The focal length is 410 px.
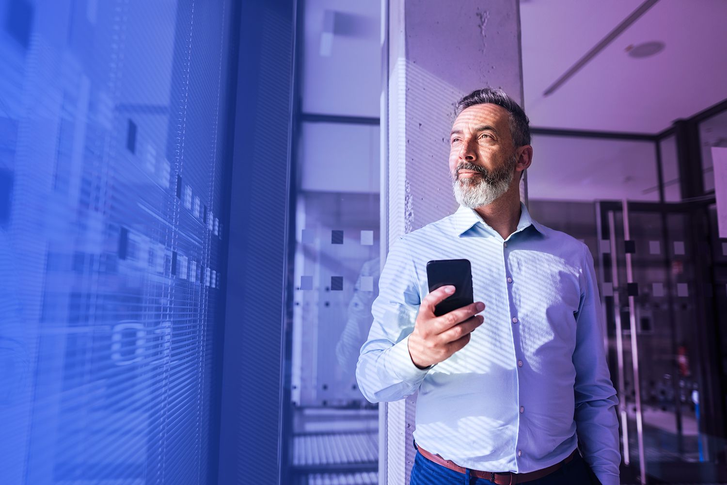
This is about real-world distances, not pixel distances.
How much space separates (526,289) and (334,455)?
115cm

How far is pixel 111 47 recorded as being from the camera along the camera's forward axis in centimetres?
73

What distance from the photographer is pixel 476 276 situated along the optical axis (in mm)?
1288

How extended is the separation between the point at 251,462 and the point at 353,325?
667 mm

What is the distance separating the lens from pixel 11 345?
0.50 metres

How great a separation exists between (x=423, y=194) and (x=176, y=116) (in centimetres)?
95

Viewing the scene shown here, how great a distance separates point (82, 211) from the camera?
25.1 inches

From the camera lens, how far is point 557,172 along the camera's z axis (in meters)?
3.67

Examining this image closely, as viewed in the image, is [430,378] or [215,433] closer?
[430,378]

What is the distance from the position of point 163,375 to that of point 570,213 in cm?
339

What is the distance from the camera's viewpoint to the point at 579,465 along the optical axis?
3.97ft

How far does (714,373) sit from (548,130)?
2.56 meters

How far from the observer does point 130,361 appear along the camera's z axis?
2.70 ft

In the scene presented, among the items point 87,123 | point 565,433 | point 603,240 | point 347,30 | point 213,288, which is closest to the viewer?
point 87,123

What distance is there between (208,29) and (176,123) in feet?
1.60

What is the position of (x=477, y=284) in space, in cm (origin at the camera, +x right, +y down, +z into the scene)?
(36, 13, 127)

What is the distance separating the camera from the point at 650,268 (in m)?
3.26

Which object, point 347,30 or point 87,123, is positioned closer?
point 87,123

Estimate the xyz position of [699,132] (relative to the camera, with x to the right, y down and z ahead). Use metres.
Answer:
(3.13, -1.02, 3.79)

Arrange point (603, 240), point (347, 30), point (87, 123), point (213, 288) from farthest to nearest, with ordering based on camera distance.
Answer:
point (603, 240) → point (347, 30) → point (213, 288) → point (87, 123)

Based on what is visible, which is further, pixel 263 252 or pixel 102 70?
pixel 263 252

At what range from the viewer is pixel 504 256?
51.1 inches

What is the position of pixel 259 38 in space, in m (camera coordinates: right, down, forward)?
(-0.45, -0.88, 1.76)
